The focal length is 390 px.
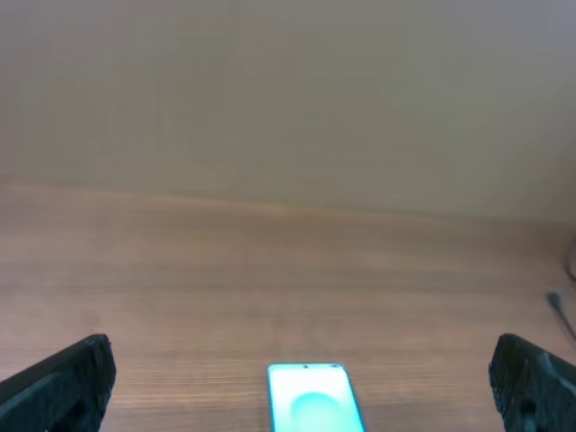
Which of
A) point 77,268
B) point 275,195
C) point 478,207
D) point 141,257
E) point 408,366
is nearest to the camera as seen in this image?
point 408,366

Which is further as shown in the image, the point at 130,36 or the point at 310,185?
the point at 310,185

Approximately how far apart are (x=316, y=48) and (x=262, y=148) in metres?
0.164

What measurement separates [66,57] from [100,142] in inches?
4.53

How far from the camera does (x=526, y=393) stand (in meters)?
0.079

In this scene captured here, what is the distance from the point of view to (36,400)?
70mm

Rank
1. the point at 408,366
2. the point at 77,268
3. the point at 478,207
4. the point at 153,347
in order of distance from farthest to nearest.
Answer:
the point at 478,207, the point at 77,268, the point at 408,366, the point at 153,347

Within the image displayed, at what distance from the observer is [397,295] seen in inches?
17.99

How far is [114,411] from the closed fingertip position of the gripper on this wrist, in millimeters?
244

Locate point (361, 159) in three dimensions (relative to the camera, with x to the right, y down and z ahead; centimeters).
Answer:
(12.2, -9.4, 63.5)

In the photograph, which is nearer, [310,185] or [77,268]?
[77,268]

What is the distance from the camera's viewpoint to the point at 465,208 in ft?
2.325

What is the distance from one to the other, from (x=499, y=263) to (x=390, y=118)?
27.9cm

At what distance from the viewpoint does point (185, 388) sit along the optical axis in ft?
0.994

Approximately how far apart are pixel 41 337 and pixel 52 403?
30.4 centimetres

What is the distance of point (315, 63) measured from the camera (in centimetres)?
55.6

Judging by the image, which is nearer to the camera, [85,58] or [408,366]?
[408,366]

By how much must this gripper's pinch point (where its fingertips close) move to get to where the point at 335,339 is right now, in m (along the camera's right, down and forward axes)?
(0.043, 0.086, 0.281)

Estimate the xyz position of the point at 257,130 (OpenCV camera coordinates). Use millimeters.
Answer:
(-46, -129, 590)

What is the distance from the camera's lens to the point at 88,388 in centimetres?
8.6

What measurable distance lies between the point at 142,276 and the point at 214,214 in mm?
175

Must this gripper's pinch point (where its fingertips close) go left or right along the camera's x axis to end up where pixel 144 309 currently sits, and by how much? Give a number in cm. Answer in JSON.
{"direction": "left", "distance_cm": 13.9}

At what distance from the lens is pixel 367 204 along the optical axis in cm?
67.6

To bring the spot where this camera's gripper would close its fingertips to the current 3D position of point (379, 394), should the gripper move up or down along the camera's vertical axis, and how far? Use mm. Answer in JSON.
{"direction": "down", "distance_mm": 116}

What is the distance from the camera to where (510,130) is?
2.129ft

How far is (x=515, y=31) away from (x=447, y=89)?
12.9 centimetres

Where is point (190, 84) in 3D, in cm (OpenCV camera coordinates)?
(-13.6, -18.3, 54.8)
